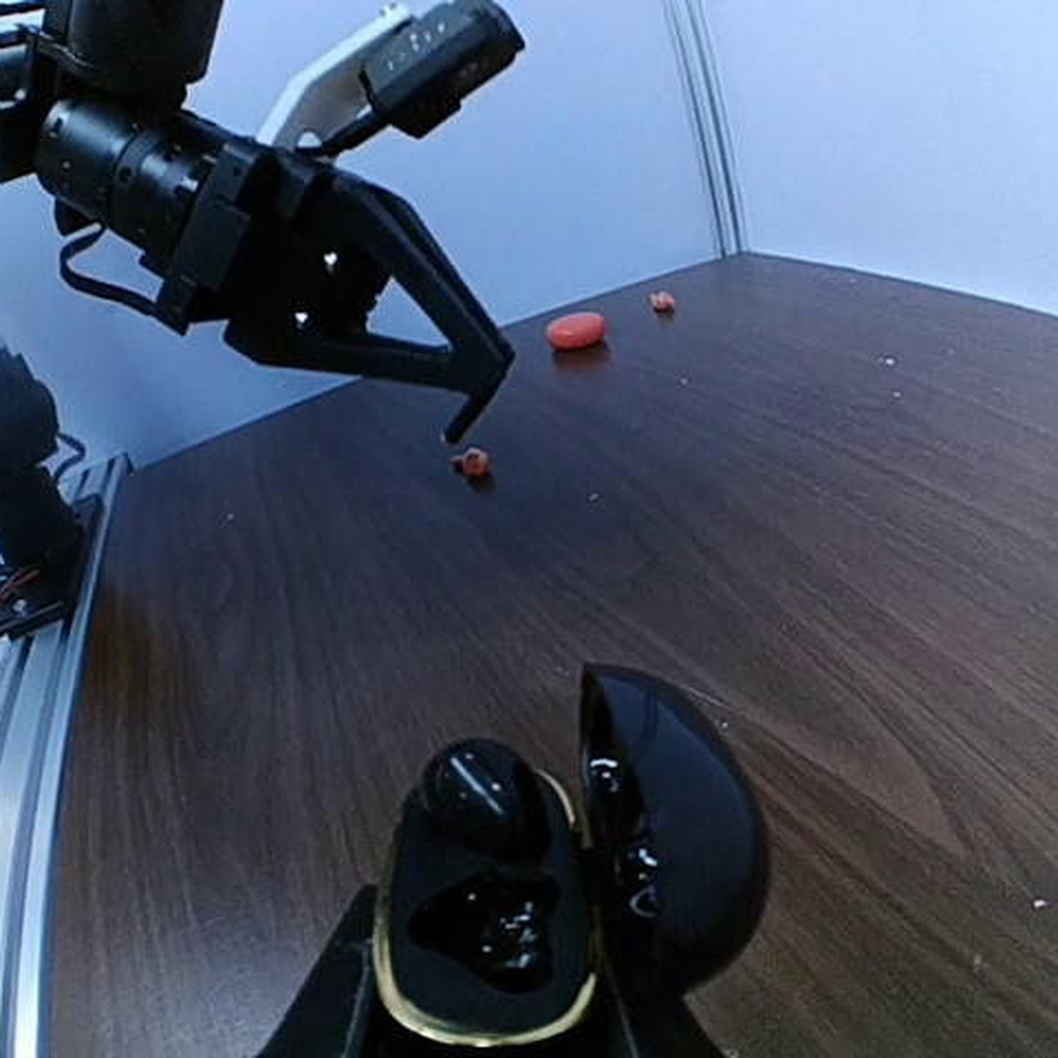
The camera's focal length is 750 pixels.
Question: For my lab report, what is the width of the black earbud at x=479, y=792?
Answer: about 0.014 m

Question: Give the depth of the glossy black lid relative to the camera.
Answer: about 0.075 m

Question: What distance separates the glossy black lid at x=671, y=803 from the black earbud at x=479, y=792?
Answer: about 0.022 m

